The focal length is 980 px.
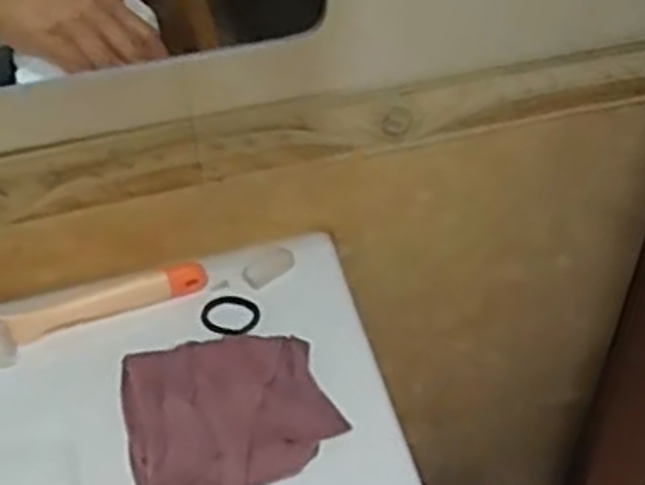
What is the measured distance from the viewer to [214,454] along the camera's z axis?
65.0cm

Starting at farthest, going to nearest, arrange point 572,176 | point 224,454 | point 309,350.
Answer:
point 572,176
point 309,350
point 224,454

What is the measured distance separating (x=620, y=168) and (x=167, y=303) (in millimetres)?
405

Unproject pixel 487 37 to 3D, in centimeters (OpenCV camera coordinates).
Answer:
(11.6, -14.5, 68.6)

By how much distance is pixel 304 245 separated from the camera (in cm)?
78.2

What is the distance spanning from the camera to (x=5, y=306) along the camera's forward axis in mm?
732

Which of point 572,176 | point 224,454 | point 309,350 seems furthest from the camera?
point 572,176

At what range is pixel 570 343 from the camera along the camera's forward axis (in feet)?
3.40

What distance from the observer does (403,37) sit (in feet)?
2.20

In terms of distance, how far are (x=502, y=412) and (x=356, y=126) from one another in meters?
0.52

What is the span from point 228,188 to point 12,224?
0.15 m

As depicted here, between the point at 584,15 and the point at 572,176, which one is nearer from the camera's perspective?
the point at 584,15

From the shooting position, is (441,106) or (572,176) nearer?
(441,106)

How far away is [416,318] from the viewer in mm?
930

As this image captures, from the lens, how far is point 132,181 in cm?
70.8

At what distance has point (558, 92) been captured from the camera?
74.7 cm

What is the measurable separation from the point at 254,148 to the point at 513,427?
591 millimetres

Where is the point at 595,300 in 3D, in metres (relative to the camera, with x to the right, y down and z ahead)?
(0.280, 0.059, 0.991)

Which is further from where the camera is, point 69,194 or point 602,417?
point 602,417

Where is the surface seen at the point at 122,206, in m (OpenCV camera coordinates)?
(-0.146, -0.026, 0.726)

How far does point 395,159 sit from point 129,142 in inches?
7.96

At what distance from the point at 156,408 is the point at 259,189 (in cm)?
18.3

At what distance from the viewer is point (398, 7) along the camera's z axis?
657 millimetres
